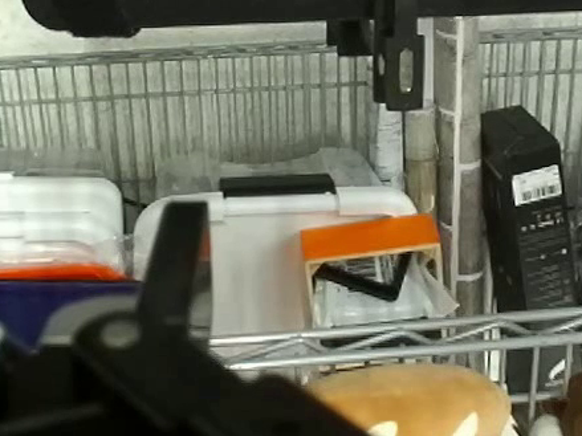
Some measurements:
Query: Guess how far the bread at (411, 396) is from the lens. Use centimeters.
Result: approx. 53.0 cm
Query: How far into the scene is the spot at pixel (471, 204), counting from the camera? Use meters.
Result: approx. 1.140 m
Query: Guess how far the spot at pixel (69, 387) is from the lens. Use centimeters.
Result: approx. 11.8 cm
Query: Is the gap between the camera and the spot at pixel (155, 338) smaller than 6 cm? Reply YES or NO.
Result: NO
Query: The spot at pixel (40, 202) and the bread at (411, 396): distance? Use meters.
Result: approx. 0.542 m
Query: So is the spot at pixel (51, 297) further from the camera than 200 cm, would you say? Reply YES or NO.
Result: NO
